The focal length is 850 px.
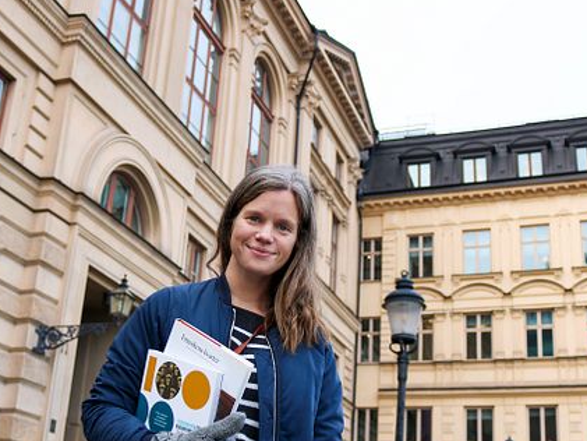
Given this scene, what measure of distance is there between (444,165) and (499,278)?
586 centimetres

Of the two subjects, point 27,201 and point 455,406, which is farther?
point 455,406

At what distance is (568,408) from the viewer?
106ft

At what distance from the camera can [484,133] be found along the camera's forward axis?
125ft

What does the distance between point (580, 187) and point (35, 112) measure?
1016 inches

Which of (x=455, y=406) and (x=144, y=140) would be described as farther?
(x=455, y=406)

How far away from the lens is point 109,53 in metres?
16.0

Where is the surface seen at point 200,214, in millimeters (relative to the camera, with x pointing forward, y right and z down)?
(20203, -2226, -150)

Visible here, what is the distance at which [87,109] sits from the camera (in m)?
15.5

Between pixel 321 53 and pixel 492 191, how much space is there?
11.2 meters

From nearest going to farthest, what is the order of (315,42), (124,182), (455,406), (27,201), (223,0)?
(27,201), (124,182), (223,0), (315,42), (455,406)

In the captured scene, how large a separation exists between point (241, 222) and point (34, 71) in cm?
1268

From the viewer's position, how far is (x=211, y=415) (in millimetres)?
2556

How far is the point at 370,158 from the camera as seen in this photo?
1553 inches

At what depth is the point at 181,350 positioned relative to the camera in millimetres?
2647

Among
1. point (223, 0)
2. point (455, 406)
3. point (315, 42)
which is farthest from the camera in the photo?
point (455, 406)

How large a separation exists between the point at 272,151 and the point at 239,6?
15.0 ft

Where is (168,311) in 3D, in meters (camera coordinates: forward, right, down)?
(2.93, -0.43, 0.32)

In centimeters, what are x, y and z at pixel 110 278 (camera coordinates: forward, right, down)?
(1573, -340, 108)

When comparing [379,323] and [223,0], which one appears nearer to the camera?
[223,0]

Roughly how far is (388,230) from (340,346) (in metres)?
8.04

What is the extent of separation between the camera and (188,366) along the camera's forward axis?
8.53 ft

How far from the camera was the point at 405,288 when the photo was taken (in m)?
12.7
